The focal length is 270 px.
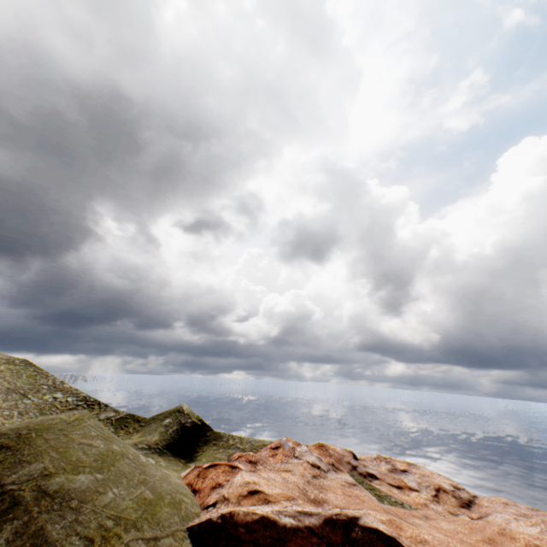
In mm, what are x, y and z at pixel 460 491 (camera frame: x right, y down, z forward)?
(23066, 26867, 33781)

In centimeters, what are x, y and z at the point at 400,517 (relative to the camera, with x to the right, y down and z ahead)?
(1083, 2083, 2334)

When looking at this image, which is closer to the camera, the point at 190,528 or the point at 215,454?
the point at 190,528

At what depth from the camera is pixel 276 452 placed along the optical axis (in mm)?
27703

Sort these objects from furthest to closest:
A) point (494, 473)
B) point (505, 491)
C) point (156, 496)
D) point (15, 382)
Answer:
point (494, 473), point (505, 491), point (15, 382), point (156, 496)

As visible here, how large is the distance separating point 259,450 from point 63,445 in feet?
66.1

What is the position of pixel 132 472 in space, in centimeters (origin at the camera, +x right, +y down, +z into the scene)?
(-812, 1140, 1570)

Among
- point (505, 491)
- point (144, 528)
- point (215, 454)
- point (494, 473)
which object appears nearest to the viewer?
point (144, 528)

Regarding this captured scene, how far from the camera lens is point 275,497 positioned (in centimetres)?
1766

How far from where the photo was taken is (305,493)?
20703mm

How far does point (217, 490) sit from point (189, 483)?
326 cm

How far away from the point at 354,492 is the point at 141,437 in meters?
24.3

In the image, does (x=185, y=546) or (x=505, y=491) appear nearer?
(x=185, y=546)

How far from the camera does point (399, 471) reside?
1364 inches

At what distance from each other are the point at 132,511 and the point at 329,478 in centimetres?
1809

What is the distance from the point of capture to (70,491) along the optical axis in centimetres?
1245

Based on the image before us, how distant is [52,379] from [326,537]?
4585 cm

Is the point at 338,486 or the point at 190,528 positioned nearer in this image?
the point at 190,528

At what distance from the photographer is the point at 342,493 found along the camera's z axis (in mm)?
22578

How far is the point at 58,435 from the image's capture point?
15.1 metres

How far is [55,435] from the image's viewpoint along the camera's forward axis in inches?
593

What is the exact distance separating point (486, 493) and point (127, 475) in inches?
3201

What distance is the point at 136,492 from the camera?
14.6 metres
